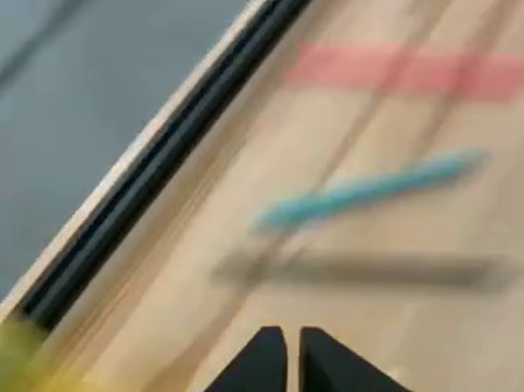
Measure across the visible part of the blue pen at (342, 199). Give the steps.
True size ≈ 14.8 cm
Endpoints: (255, 225), (482, 158)
Apparent size = √((482 − 255)² + (225 − 158)²) = 237 px
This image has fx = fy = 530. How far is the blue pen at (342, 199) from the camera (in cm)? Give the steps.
Distance = focal length × true size / apparent size = 530 × 14.8 / 237 = 33.1 cm
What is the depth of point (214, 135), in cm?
37.7
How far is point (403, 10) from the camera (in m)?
0.396
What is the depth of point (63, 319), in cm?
33.7
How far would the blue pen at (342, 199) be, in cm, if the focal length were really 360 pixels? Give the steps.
Distance = focal length × true size / apparent size = 360 × 14.8 / 237 = 22.5 cm
